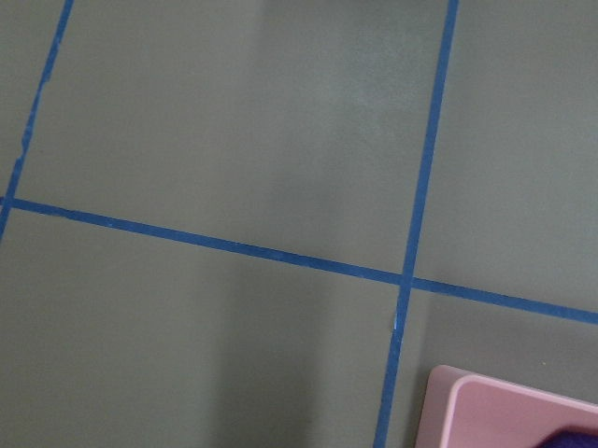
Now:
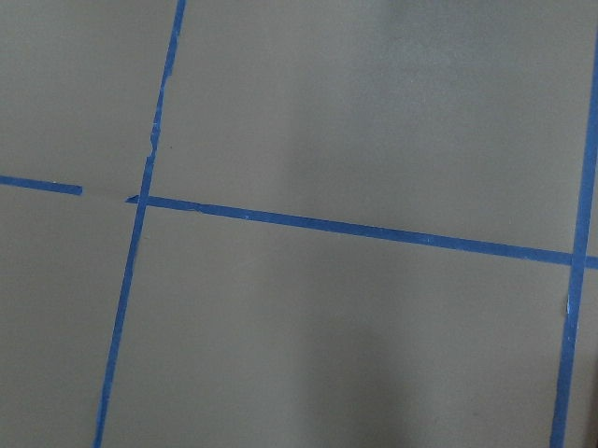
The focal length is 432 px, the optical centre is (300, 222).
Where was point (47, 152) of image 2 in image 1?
out of view
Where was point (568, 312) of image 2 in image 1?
[395, 327]
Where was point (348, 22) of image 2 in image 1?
[224, 48]
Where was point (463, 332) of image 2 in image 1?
[304, 344]
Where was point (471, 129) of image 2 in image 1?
[324, 156]
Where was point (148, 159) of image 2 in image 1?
[17, 161]
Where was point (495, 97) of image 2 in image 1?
[347, 129]
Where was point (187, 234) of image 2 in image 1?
[49, 239]
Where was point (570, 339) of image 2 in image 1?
[395, 352]
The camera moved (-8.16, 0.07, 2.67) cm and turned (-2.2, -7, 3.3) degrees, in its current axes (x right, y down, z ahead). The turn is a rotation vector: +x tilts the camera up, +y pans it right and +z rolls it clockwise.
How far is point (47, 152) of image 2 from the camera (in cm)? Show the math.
Match in image 1: out of view, so can't triangulate
Depth ≈ 46.8 cm
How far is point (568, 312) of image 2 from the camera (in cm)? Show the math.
Match in image 1: (395, 327)
Lens distortion: small
With the camera's turn undone = (395, 327) rotated by (2.2, 7, -3.3) degrees = (457, 306)
Parallax in x = 457 - 568 = -111 px
Pixels from centre = 457 - 300 = 157 px
Depth = (focal length × move right - pixels from centre × move ahead) / parallax = (432 × (-8.16) - 157 × 2.67) / (-111) = (-3525.12 - 419.19) / (-111) = -3944.31 / (-111) = 35.5 cm
